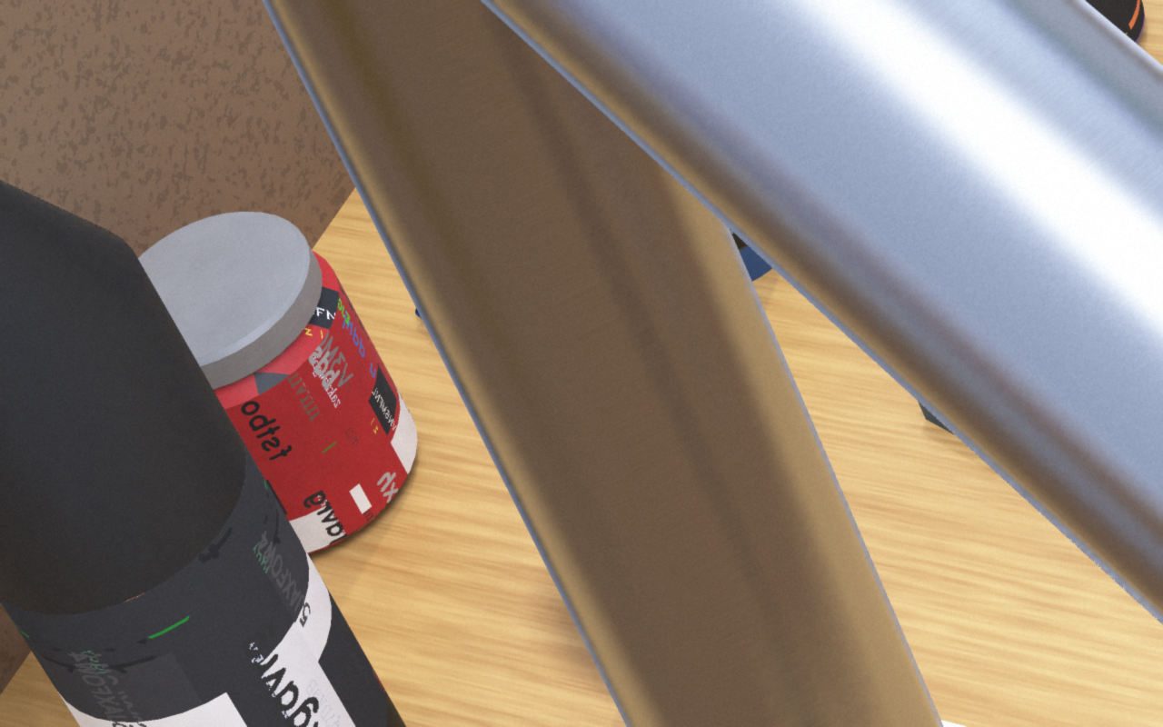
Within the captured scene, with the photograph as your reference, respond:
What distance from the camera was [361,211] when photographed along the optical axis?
177.8 centimetres

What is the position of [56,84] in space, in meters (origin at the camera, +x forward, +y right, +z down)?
(1.645, -0.180, -0.095)

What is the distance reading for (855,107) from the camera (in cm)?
76.3

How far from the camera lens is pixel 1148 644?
4.864 ft

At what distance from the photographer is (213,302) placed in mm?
1607

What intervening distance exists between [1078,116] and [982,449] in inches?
2.20

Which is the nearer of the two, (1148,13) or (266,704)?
(266,704)

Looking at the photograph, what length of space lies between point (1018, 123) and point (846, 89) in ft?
0.097

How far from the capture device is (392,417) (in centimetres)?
164.6

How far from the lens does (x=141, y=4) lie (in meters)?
1.677

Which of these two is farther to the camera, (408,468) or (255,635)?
(408,468)

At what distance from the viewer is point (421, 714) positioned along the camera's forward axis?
1575mm

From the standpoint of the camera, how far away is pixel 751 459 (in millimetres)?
1024

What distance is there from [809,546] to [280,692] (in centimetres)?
44.7

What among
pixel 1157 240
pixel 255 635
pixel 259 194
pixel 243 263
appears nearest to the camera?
pixel 1157 240

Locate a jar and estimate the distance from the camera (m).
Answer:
(289, 368), 1.599 m

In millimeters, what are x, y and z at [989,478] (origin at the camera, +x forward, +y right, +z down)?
(1559, 132, 37)

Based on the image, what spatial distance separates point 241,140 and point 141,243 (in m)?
0.064
